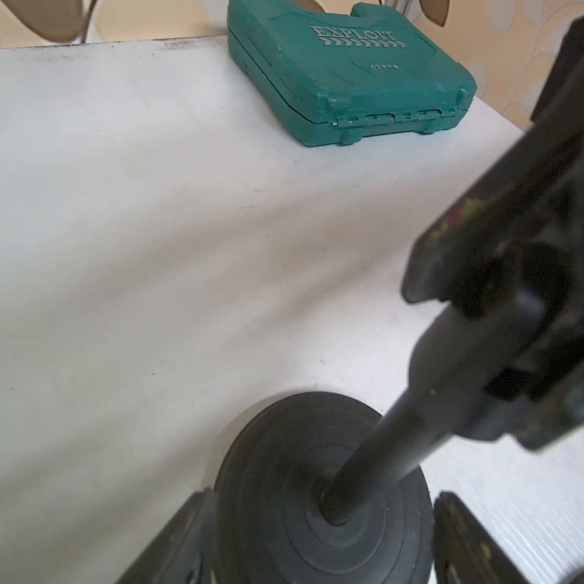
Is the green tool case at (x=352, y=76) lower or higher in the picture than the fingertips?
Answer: higher
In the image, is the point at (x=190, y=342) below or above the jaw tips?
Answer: above
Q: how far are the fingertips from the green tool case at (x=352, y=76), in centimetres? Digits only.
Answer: 35.2
